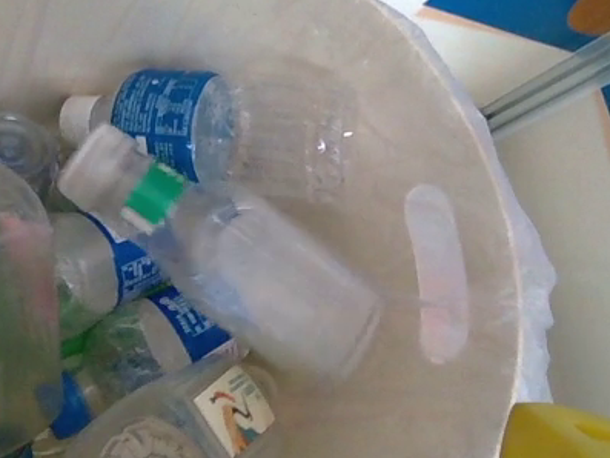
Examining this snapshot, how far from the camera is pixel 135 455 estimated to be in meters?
0.21

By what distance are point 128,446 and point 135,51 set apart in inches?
7.76

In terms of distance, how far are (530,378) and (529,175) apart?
631 millimetres

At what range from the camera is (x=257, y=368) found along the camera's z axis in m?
0.32

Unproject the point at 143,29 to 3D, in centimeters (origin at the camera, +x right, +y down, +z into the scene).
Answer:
(-8.0, -9.9, 29.1)

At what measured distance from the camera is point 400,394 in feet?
0.97

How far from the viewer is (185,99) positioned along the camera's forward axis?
0.943 feet

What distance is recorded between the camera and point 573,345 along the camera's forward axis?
783mm

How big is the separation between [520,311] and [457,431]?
0.188 feet

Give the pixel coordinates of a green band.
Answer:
(154, 194)

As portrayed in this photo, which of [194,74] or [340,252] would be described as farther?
[340,252]

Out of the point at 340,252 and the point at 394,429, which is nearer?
the point at 394,429

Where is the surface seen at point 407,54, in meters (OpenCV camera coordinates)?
(0.047, -0.082, 0.288)

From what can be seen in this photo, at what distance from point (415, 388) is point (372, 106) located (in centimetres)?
13.9

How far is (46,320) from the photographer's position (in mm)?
240

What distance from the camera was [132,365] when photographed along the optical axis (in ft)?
0.95

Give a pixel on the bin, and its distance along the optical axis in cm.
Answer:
(417,91), 29.5 cm

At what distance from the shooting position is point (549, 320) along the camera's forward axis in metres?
0.27
